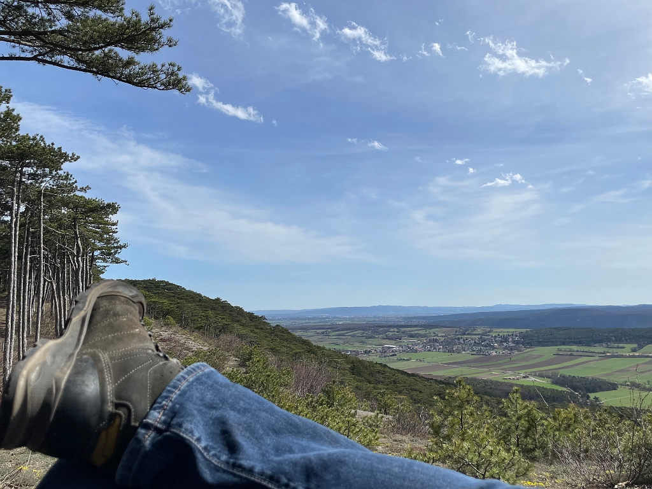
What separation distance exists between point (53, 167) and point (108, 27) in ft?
23.4

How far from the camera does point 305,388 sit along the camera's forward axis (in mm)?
16156

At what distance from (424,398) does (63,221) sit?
20308 millimetres

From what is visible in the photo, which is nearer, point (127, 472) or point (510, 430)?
point (127, 472)

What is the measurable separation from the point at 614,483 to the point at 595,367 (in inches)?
2013

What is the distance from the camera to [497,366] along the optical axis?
177ft

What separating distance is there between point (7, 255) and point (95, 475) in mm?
20358

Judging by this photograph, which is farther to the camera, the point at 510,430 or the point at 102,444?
the point at 510,430

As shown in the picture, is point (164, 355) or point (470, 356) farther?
point (470, 356)

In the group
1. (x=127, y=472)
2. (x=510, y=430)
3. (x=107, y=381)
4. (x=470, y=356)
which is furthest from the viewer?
(x=470, y=356)

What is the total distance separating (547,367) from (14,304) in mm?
53825

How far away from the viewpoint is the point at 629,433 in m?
4.43

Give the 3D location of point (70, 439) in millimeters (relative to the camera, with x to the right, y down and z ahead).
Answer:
(-673, 515, 1067)

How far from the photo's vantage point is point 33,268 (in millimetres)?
19078

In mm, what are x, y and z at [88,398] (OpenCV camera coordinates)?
(-657, 426, 1121)

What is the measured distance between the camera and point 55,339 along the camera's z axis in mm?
1195

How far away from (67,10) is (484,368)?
5544 cm

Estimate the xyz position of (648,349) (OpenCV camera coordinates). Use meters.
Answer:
(45.86, 14.89, 57.53)

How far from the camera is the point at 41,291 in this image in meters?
14.9

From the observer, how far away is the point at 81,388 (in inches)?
44.5

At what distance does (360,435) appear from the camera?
6410 millimetres

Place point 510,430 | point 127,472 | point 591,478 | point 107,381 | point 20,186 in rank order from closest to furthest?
point 127,472 < point 107,381 < point 591,478 < point 510,430 < point 20,186

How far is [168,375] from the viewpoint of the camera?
3.94 ft
